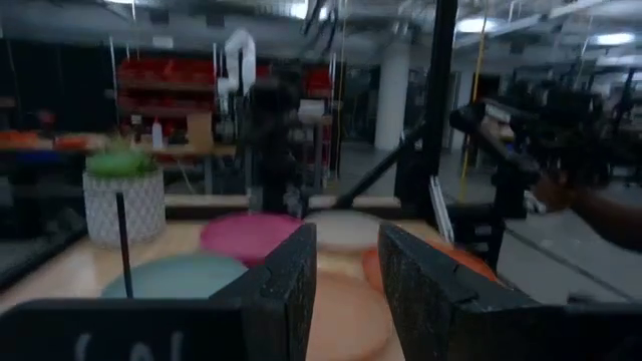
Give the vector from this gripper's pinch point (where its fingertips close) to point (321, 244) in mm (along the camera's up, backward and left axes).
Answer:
(-98, -515, 14)

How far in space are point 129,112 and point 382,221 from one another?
363.7 cm

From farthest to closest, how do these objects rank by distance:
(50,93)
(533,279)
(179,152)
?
(50,93)
(179,152)
(533,279)

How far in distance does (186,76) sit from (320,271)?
3.693 metres

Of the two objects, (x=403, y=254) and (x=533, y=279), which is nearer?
(x=403, y=254)

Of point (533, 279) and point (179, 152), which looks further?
point (179, 152)

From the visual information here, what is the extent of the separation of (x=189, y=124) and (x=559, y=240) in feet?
11.401

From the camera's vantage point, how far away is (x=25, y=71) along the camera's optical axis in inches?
132.70

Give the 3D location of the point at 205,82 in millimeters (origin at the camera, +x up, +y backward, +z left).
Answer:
(1133, -3647, 1332)

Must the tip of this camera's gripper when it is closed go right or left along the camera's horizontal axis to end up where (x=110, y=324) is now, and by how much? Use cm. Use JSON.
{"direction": "left", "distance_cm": 3.3}

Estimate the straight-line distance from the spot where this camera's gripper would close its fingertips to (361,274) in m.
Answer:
0.445

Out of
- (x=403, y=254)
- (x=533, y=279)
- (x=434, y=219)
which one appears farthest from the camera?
(x=533, y=279)

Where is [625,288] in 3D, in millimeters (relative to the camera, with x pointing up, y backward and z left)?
(-720, -2203, -2069)

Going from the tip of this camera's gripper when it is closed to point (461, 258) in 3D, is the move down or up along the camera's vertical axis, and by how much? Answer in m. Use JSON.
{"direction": "down", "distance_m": 0.107}

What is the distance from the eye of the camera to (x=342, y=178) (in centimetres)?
371.9

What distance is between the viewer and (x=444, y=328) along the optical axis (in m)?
0.062

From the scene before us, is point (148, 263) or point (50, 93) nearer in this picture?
point (148, 263)

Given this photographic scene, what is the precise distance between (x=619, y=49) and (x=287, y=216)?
219.18 inches

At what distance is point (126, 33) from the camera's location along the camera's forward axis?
386.0 cm

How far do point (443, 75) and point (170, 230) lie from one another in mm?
674

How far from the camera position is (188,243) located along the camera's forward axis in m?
0.616

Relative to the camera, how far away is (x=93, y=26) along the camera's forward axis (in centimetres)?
374.9

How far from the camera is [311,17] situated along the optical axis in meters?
4.574

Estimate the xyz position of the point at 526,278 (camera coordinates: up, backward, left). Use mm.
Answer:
(-673, -2277, -1435)

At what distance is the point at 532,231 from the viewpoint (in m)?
3.178

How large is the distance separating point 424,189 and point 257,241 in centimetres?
41.4

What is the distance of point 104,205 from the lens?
1.858ft
